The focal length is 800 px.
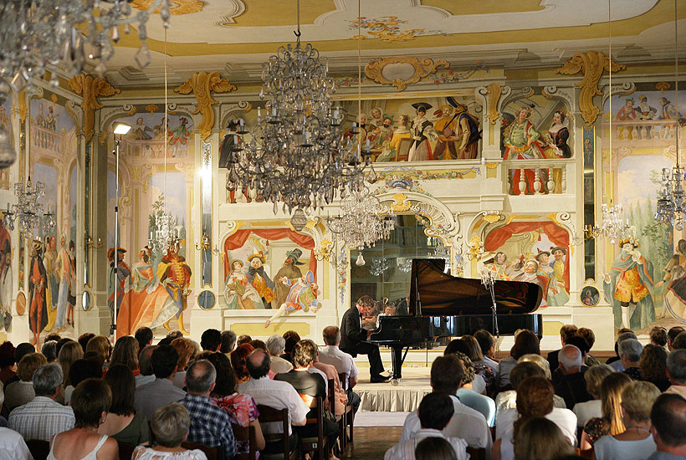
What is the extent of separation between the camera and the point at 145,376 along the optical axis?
6.34 m

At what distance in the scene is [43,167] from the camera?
47.7ft

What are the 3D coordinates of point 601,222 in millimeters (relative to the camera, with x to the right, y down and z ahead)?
(4809, -133, 14906)

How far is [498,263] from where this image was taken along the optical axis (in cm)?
1523

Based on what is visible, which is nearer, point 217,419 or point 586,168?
point 217,419

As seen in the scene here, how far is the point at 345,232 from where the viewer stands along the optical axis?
500 inches

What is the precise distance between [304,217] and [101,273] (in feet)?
25.2

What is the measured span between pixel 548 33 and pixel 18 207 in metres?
9.43

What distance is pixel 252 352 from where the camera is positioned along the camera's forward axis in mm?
6211

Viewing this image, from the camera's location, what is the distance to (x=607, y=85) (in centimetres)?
1522

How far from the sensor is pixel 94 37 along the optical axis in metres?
3.57

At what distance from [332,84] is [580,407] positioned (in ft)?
17.5

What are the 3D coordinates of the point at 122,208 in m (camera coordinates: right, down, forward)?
(-4.50, -0.44, 16.33)

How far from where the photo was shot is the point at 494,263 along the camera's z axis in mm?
15242

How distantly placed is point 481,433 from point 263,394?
1899 millimetres

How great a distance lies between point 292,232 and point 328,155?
7.06m

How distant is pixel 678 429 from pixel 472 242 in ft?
37.8

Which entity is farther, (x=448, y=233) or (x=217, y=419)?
(x=448, y=233)

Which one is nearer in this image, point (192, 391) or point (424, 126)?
point (192, 391)

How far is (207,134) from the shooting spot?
16.0 m

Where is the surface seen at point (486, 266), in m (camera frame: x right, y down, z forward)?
(2.73, 0.69, 15.20)
